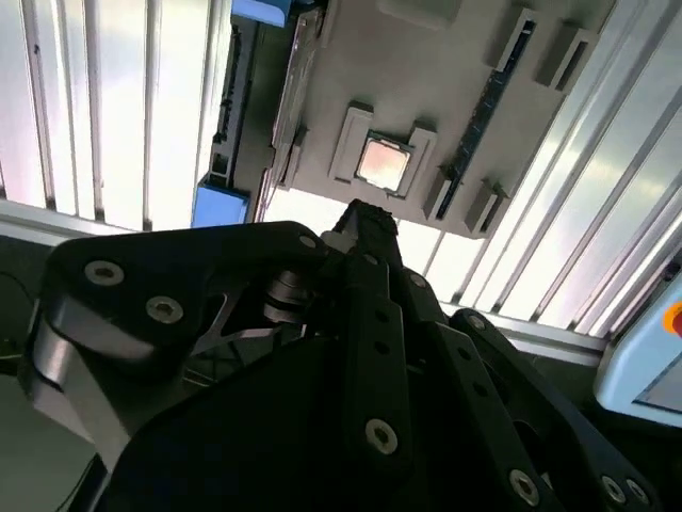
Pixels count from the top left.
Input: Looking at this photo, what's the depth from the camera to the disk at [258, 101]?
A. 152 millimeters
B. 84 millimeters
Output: A.
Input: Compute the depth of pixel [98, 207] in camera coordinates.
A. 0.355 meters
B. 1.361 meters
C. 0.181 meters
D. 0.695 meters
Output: A.
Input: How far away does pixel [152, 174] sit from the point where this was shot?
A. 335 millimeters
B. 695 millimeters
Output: A.
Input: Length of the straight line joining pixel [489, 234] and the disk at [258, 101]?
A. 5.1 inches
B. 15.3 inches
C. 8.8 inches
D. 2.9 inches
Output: C.
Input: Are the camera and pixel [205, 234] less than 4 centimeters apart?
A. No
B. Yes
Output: A.
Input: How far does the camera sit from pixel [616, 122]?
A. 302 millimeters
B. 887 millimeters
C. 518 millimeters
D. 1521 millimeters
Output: A.
